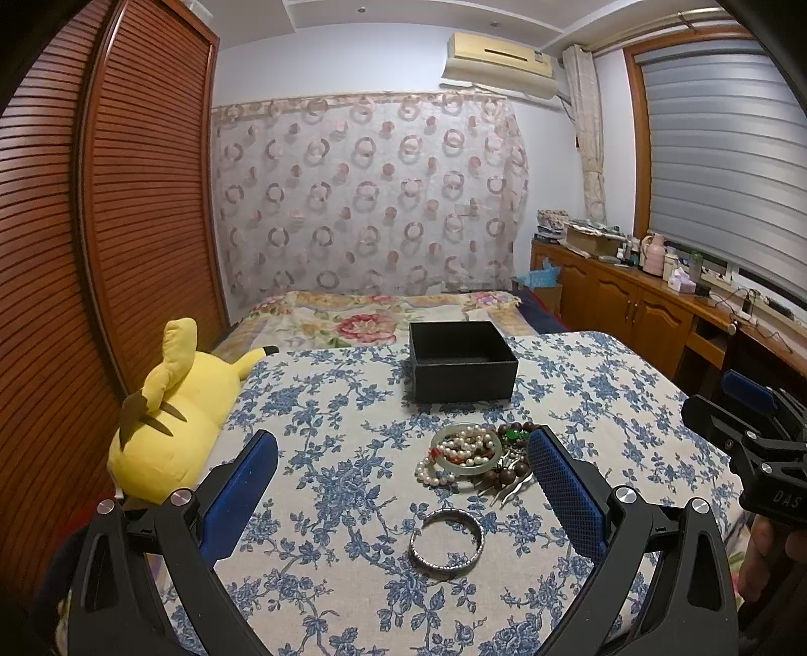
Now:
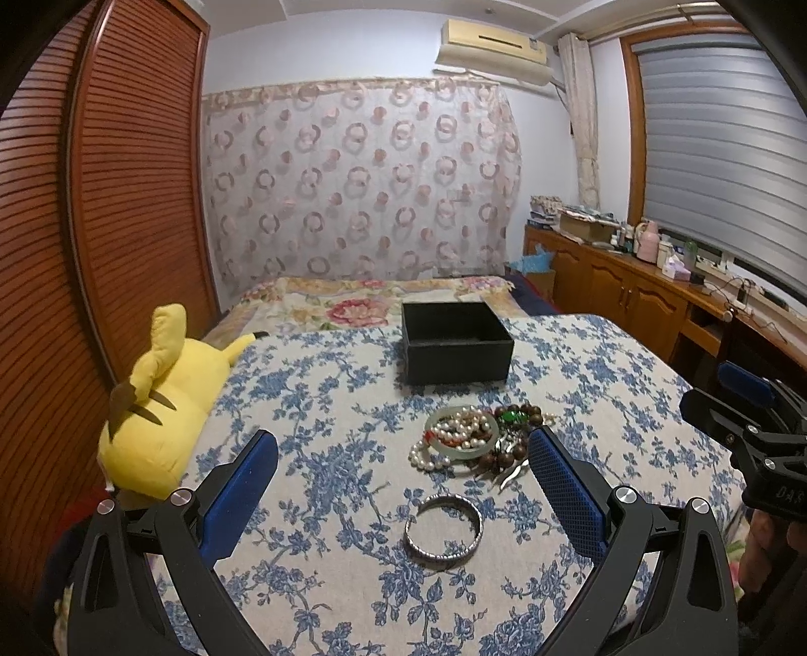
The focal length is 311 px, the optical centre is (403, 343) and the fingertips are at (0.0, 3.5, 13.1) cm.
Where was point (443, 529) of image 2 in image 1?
[447, 541]
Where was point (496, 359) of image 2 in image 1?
[501, 378]
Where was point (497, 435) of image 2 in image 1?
[500, 453]
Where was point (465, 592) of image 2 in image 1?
[466, 601]
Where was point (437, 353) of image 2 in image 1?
[443, 373]
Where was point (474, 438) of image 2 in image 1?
[478, 456]
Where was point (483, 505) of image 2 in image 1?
[486, 519]
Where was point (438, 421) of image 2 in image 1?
[443, 439]
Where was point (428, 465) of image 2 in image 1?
[434, 480]
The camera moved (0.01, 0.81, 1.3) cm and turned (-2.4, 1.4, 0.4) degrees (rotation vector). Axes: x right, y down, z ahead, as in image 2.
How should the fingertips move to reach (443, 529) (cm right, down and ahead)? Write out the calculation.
Match in image 1: (447, 541)
Lens distortion: too large to triangulate
Estimated depth ≈ 21.0 cm
Right of the camera ≈ 3.2 cm
Down from the camera ≈ 14.5 cm
Offset = (right, down, depth) − fingertips = (3.2, 14.5, 21.0) − (0.0, 3.5, 13.1) = (3.2, 11.0, 7.9) cm
Would the fingertips close on that exact spot? no
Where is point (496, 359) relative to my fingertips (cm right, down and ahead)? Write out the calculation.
Match in image 1: (501, 378)
Lens distortion: small
Without the rotation = (501, 378) rotated by (2.4, -1.4, -0.4) degrees = (493, 364)
Parallax in y = 364 − 359 = 5 px, too small to triangulate
Estimated depth ≈ 35.9 cm
Right of the camera ≈ 11.2 cm
Down from the camera ≈ 1.9 cm
Offset = (right, down, depth) − fingertips = (11.2, 1.9, 35.9) − (0.0, 3.5, 13.1) = (11.2, -1.6, 22.8) cm
Would the fingertips close on that exact spot? no
